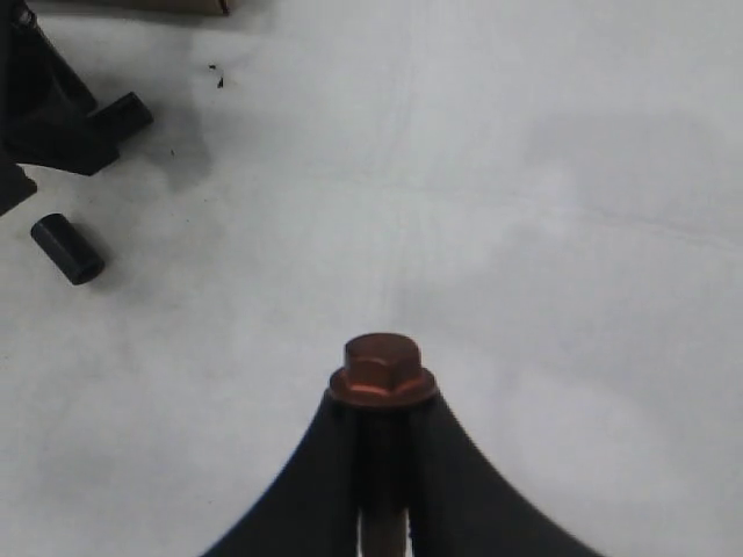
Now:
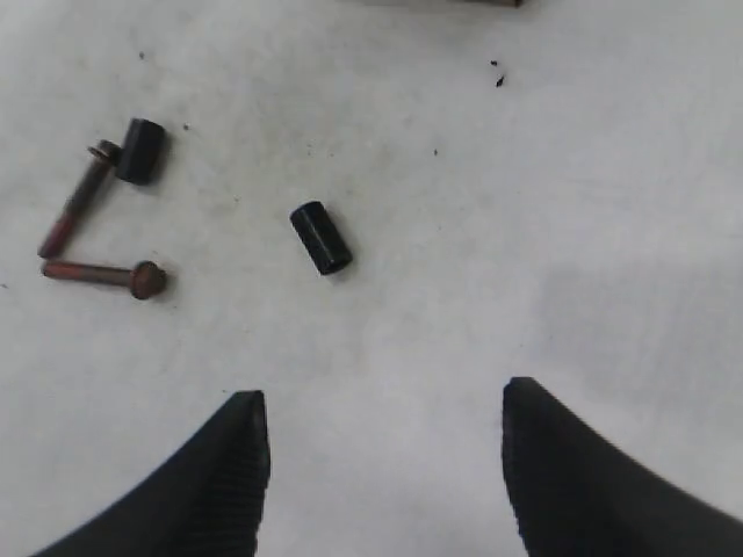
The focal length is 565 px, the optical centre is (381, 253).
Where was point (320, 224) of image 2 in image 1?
[62, 234]
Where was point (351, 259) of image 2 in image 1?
[103, 263]
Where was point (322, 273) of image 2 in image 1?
[74, 283]
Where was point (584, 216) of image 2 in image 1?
[312, 188]
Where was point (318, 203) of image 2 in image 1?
[58, 215]
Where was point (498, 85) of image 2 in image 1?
[220, 86]
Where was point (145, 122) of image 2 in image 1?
out of view
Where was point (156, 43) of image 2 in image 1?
out of view
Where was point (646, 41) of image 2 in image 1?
[335, 38]
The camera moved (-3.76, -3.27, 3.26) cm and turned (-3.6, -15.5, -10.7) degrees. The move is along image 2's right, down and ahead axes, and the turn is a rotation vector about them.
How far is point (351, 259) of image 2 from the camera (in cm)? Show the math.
Same point in image 1: (103, 263)
Lens distortion: small
Corrected for the turn = (103, 263) rotated by (3.6, 15.5, 10.7) degrees = (279, 194)
Shift in x = 279 - 351 = -72 px
Pixels from centre = 279 - 381 = -102 px
Depth = (focal length × move right - pixels from centre × move ahead) / shift = (565 × (-3.76) - (-102) × 3.26) / (-72) = (-2124.4 - (-332.52)) / (-72) = -1791.88 / (-72) = 24.9 cm
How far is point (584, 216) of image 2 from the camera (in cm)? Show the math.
Same point in image 1: (312, 188)
Lens distortion: small
Corrected for the turn = (312, 188) rotated by (3.6, 15.5, 10.7) degrees = (482, 154)
Shift in x = 482 - 584 = -102 px
Pixels from centre = 482 - 381 = 101 px
Depth = (focal length × move right - pixels from centre × move ahead) / shift = (565 × (-3.76) - 101 × 3.26) / (-102) = (-2124.4 - 329.26) / (-102) = -2453.66 / (-102) = 24.1 cm
